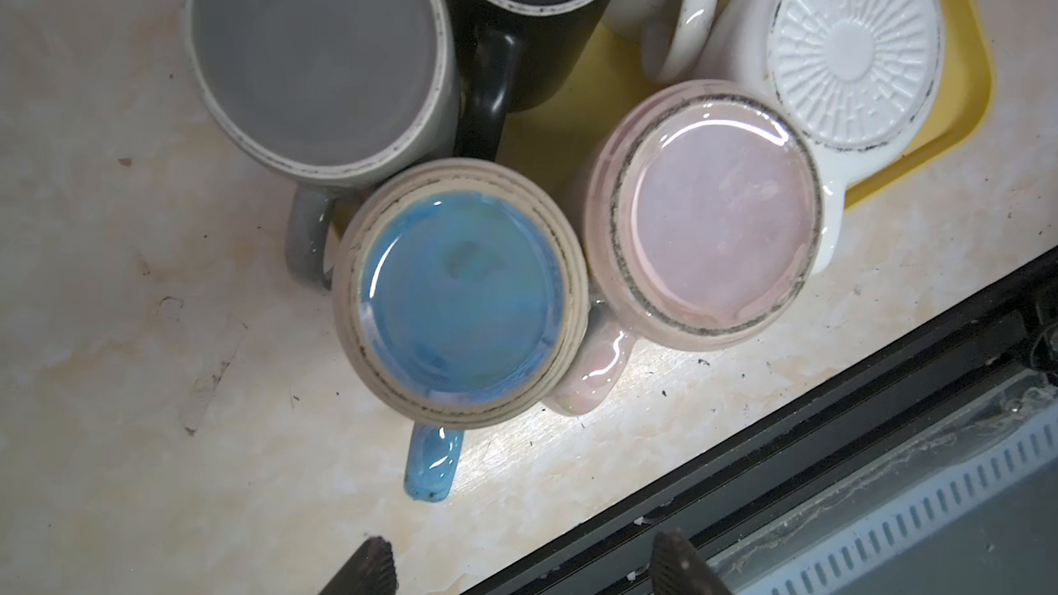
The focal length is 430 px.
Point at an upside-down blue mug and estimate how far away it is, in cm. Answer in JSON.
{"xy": [462, 288], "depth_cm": 13.9}
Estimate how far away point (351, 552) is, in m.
0.26
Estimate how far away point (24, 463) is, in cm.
23.9
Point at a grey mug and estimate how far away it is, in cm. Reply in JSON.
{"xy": [318, 61], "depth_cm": 12.7}
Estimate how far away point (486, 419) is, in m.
0.14
